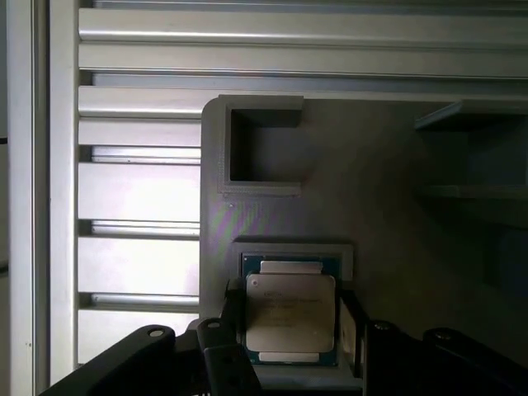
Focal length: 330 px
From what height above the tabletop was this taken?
172 mm
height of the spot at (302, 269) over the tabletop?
18 mm
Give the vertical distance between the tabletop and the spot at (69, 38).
0 mm
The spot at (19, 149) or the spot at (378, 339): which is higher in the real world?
The spot at (378, 339)
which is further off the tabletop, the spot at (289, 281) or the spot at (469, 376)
The spot at (469, 376)
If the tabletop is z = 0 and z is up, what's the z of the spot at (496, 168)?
28 mm
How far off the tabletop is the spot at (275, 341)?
21 mm
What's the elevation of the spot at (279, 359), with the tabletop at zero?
19 mm
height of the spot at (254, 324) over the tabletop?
21 mm
